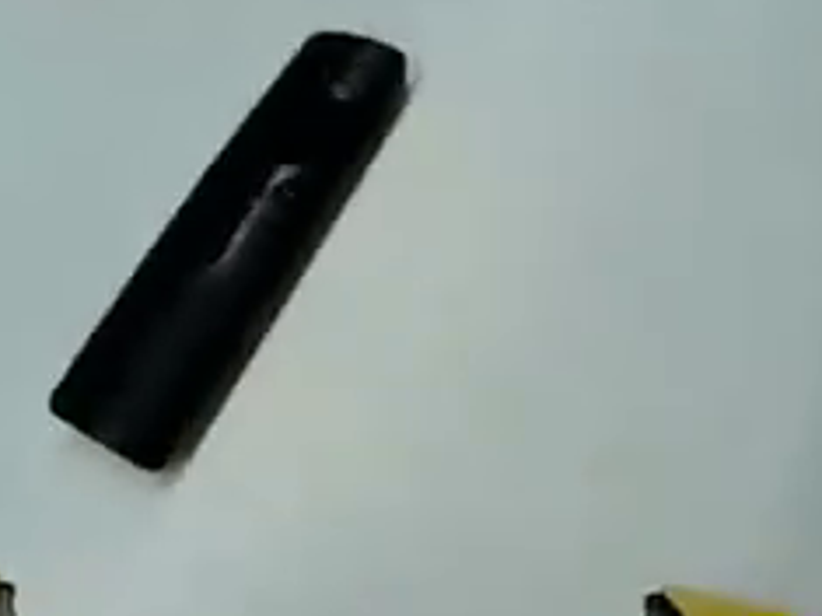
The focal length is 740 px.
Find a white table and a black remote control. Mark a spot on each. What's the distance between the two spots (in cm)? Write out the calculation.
White table: pixel (722, 131), depth: about 21.7 cm
Black remote control: pixel (232, 250), depth: about 20.4 cm
Difference across the image: about 15.9 cm
Depth difference = 21.7 - 20.4 = 1.3 cm
Straight-line distance = sqrt(difference across the image^2 + depth difference^2) = sqrt(15.9^2 + 1.3^2) = 16.0 cm
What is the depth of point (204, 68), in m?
0.264
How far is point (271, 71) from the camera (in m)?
0.258
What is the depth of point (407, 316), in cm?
19.7
